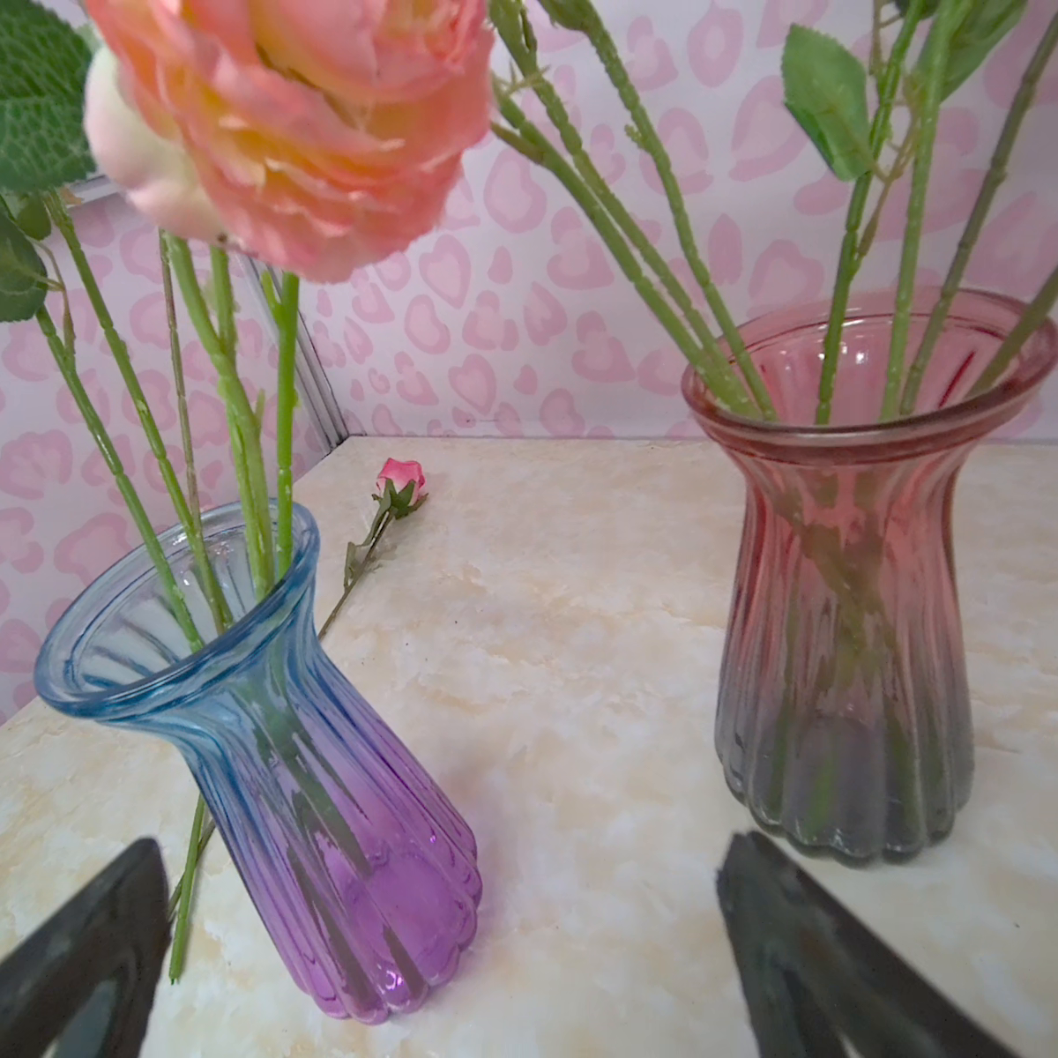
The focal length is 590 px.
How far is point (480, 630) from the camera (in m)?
0.476
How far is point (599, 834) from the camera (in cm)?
32.0
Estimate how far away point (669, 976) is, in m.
0.262
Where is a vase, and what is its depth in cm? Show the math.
Pixel: (351, 843)
Edge pixels: (130, 554), (471, 938)
Size in pixels = √((471 − 130)² + (938 − 554)²) = 514 px
Actual size ≈ 22.5 cm
Depth = focal length × actual size ÷ size in pixels = 590 × 22.5 ÷ 514 = 25.8 cm
